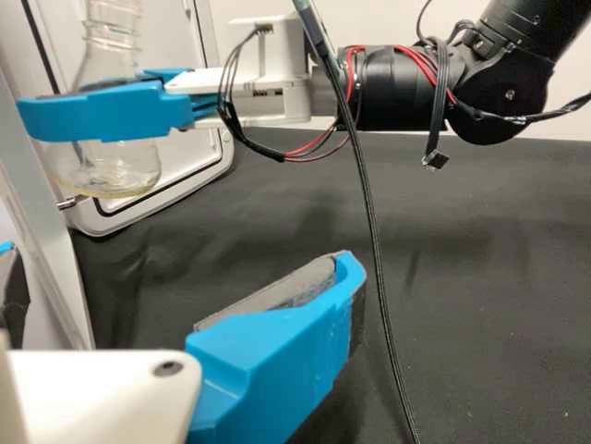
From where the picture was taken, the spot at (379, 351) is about 32 cm away.
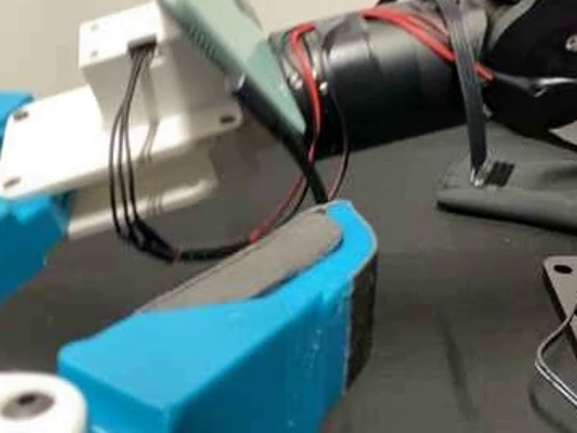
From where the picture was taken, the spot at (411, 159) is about 65 cm away.
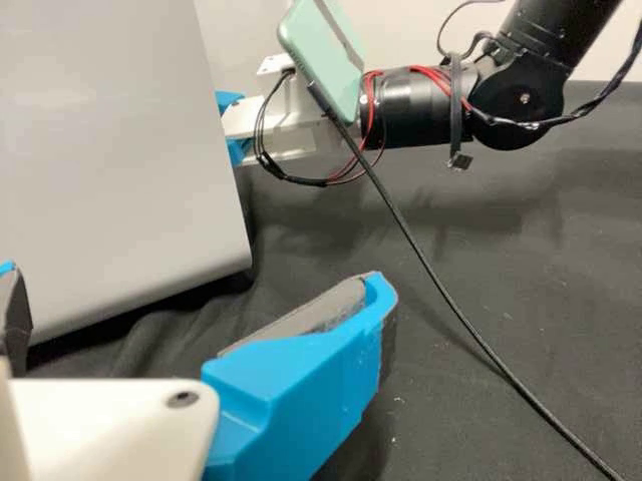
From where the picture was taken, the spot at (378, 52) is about 86 cm away.
